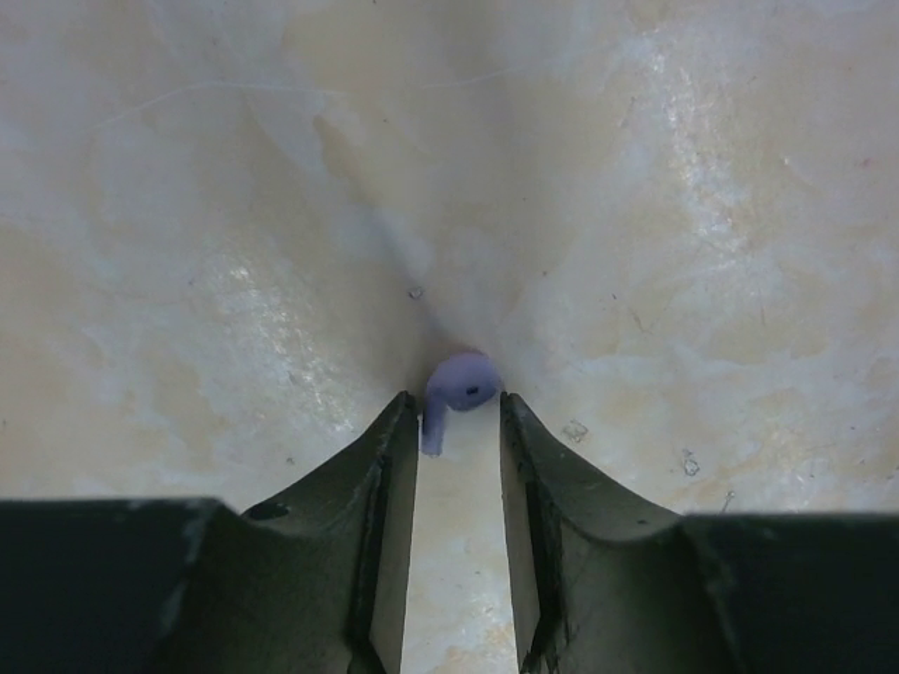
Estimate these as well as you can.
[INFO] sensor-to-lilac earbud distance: 5.7 inches.
